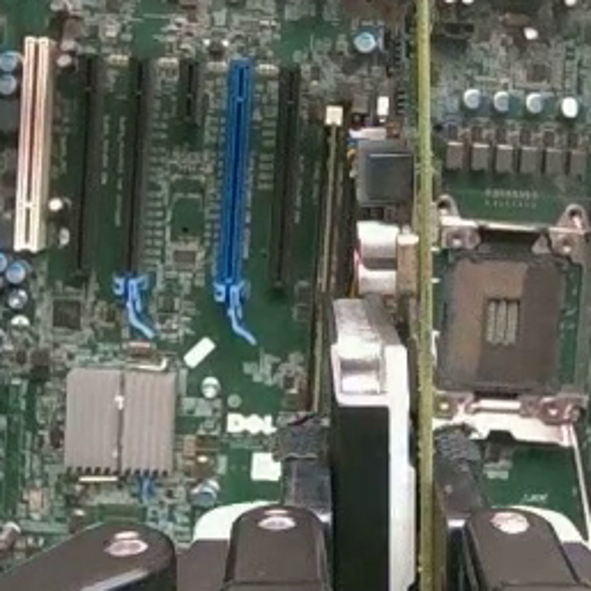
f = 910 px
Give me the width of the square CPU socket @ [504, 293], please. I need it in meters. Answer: 0.049 m
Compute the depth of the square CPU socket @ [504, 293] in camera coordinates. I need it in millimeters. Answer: 381 mm
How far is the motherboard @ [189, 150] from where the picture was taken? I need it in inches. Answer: 14.8 in
